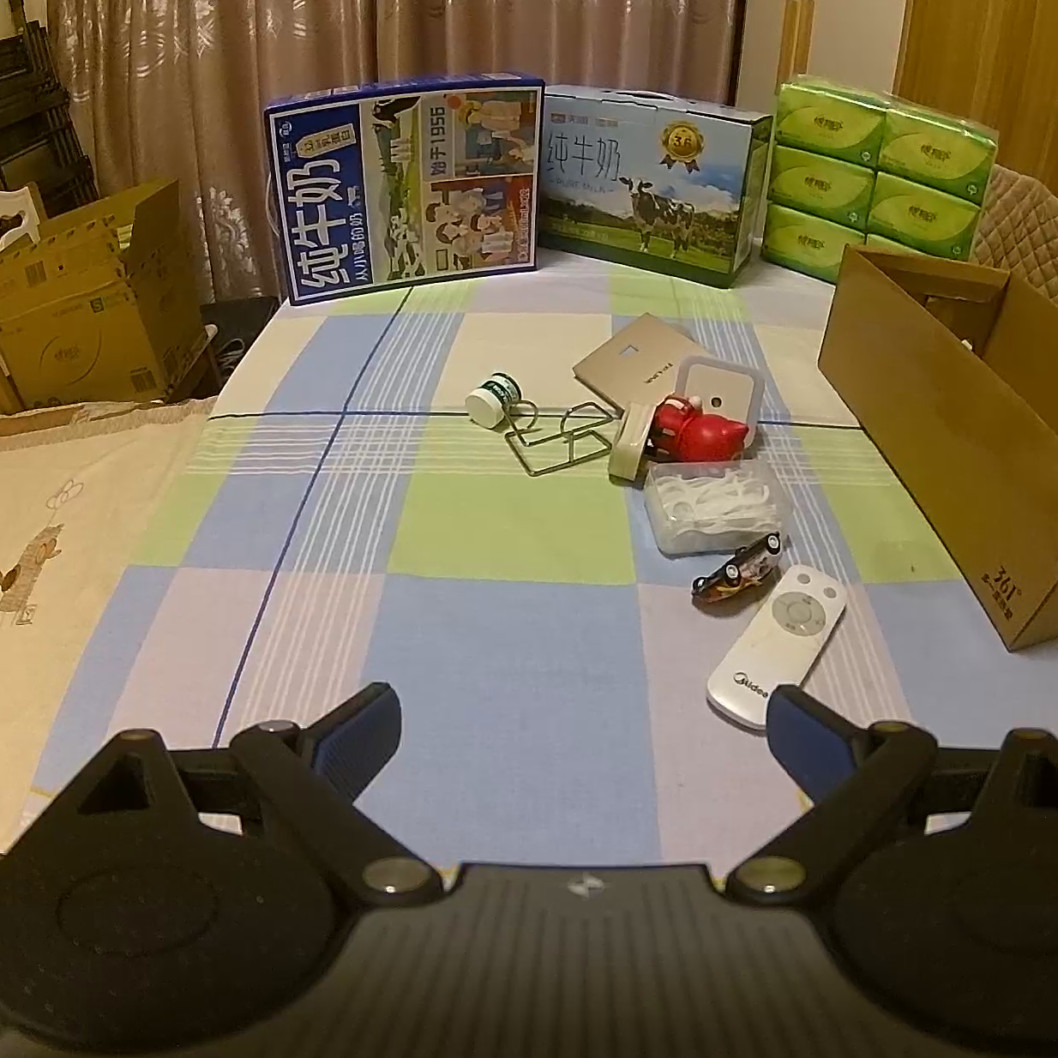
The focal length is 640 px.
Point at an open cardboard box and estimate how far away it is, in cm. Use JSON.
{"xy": [1023, 474], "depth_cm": 31.2}
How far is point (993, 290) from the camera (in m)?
0.51
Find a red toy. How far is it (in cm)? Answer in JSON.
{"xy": [697, 431], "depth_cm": 41.5}
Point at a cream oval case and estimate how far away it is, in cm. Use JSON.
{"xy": [630, 444], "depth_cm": 40.9}
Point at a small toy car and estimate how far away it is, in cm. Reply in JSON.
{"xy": [737, 570], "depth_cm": 34.1}
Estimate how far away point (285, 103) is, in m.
0.45
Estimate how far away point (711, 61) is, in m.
1.23
